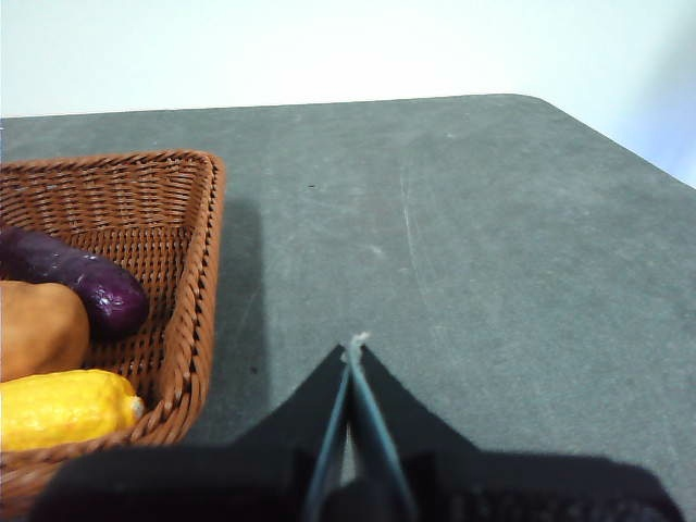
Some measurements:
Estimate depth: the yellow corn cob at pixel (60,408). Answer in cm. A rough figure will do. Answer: 20cm.
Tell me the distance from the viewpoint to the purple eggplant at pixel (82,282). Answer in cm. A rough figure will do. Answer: The camera is 27cm from the purple eggplant at pixel (82,282).
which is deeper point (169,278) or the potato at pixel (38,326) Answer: Point (169,278) is more distant.
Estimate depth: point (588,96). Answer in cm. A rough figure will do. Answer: Somewhere near 79cm.
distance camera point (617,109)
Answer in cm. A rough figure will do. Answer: I'd estimate 81cm.
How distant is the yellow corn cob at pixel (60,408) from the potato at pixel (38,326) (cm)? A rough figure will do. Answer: Close to 5cm.
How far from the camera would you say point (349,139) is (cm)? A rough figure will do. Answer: Roughly 60cm from the viewpoint.
